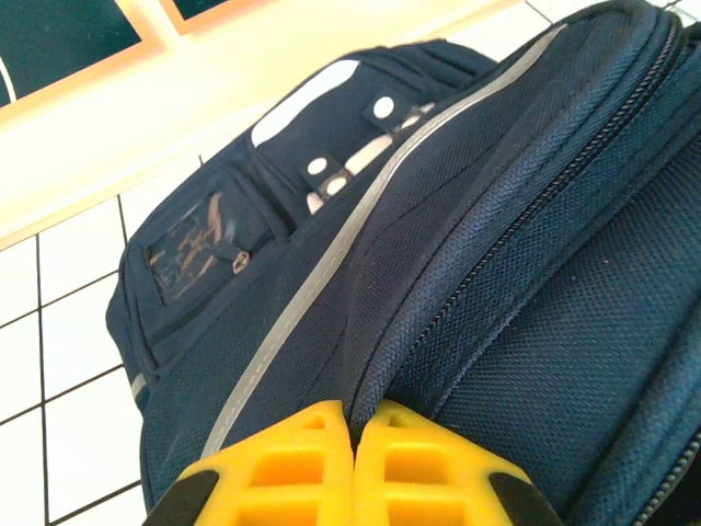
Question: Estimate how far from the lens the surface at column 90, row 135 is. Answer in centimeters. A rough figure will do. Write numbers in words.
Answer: Forty-five centimetres.

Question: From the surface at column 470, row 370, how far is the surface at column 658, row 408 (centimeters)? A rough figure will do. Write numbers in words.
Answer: Three centimetres.

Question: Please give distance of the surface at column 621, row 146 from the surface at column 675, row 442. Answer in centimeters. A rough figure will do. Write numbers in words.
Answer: Six centimetres.

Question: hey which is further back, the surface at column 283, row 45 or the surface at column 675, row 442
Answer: The surface at column 283, row 45.

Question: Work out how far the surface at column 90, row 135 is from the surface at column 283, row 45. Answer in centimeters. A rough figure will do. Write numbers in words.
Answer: Twenty-two centimetres.

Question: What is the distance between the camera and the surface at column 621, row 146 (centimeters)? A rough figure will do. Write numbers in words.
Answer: Nine centimetres.

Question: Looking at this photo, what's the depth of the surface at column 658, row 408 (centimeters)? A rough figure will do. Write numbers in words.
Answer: Seven centimetres.

